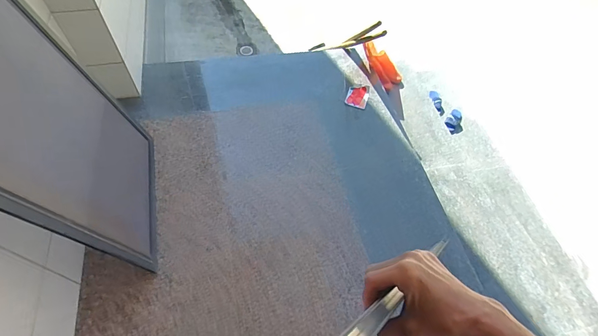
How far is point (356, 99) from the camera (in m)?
1.84
